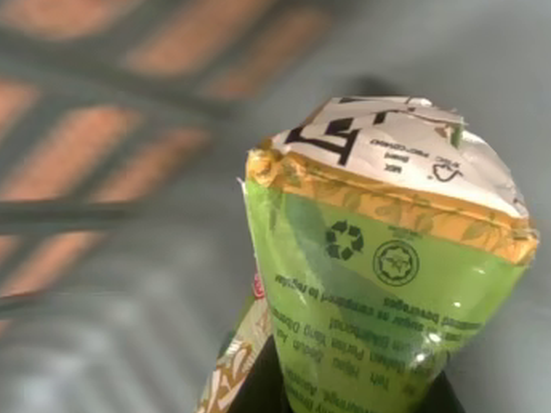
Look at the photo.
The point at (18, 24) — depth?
approx. 7.1 cm
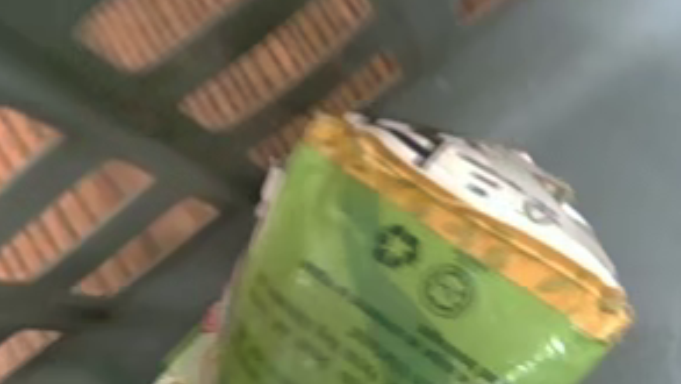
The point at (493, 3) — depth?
approx. 12.3 cm
